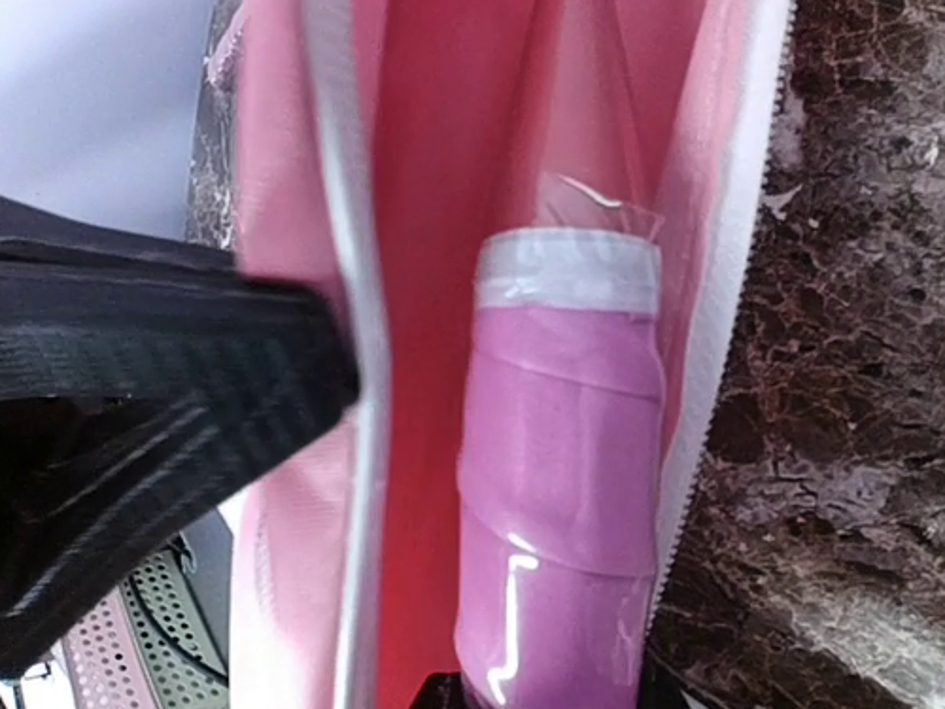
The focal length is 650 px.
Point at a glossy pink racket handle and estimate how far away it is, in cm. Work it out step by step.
Pixel: (564, 399)
Edge pixels: (463, 521), (653, 530)
Apparent span = √((653 - 463)² + (530 - 521)²) = 190 px
True span ≈ 2.3 cm
Depth = focal length × true span / apparent span = 650 × 2.3 / 190 = 7.9 cm
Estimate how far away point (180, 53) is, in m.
0.444
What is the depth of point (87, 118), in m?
0.418
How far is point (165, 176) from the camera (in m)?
0.487
